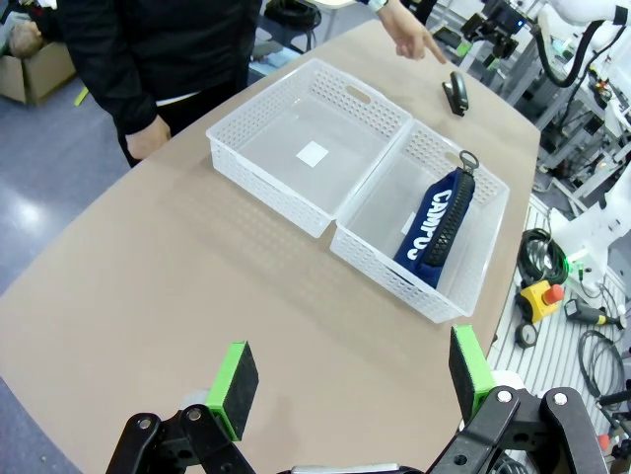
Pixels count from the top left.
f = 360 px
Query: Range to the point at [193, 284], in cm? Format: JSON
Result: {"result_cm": 43.2}
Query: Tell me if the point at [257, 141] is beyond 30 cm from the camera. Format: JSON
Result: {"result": true}
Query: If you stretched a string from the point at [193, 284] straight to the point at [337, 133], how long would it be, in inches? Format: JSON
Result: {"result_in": 14.4}
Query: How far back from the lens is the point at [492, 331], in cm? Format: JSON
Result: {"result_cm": 51.2}
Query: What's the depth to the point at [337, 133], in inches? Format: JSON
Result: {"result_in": 24.4}
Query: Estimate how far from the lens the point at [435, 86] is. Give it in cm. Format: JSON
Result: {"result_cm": 80.5}
